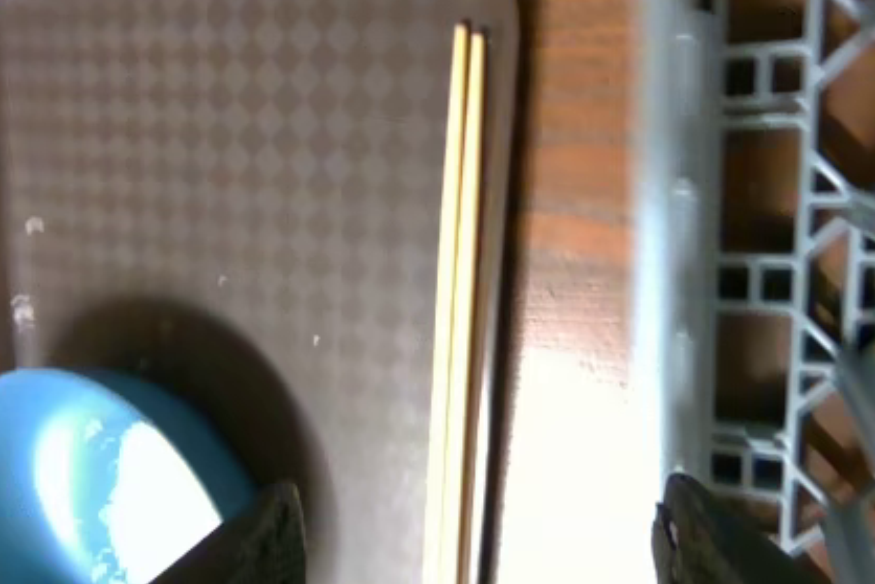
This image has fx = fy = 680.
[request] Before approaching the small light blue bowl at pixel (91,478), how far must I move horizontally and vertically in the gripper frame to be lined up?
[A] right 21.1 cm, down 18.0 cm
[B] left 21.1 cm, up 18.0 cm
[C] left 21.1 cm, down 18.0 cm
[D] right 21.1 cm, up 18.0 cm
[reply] [C] left 21.1 cm, down 18.0 cm
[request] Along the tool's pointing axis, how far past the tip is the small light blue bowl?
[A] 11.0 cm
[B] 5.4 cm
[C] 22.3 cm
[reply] [C] 22.3 cm
